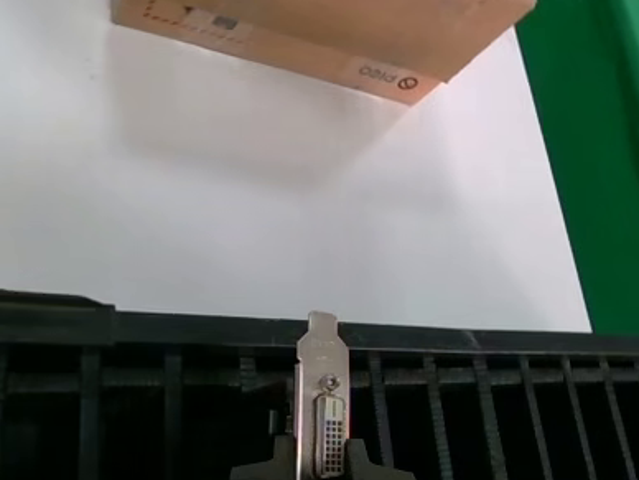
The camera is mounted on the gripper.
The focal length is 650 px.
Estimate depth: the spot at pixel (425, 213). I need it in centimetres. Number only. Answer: 61.1
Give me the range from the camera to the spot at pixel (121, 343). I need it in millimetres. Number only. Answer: 288
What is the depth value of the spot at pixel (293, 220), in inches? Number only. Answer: 21.1
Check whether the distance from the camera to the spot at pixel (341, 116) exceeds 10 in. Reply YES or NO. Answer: YES
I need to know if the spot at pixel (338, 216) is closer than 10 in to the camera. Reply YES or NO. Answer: NO
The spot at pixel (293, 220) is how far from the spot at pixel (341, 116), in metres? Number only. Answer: 0.127
